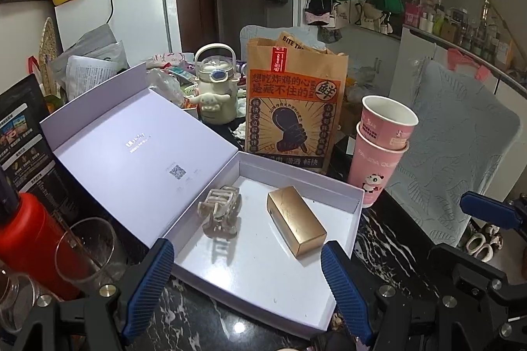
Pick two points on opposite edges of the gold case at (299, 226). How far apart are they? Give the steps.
Actual span ≈ 10.6 cm
Endpoints: (276, 189), (314, 250)
Apparent span = √((314 - 276)² + (250 - 189)²) = 72 px
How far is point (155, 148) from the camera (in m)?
0.348
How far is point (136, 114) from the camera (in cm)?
36.9
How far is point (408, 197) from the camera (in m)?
0.713
